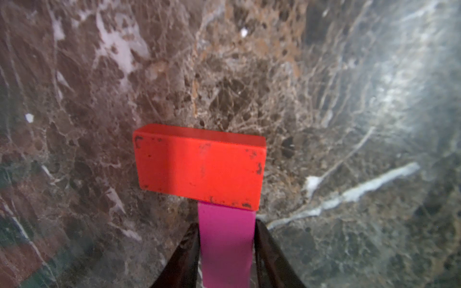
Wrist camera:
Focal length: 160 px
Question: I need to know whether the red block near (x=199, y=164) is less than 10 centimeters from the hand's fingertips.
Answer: Yes

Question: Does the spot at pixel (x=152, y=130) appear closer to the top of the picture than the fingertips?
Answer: Yes.

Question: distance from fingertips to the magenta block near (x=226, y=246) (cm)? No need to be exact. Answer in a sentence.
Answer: Measured at the fingertips, my distance to the magenta block near (x=226, y=246) is 1 centimeter.

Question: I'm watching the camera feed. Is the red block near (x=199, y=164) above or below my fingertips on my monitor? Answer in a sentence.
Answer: In the frame, the red block near (x=199, y=164) is above the fingertips.

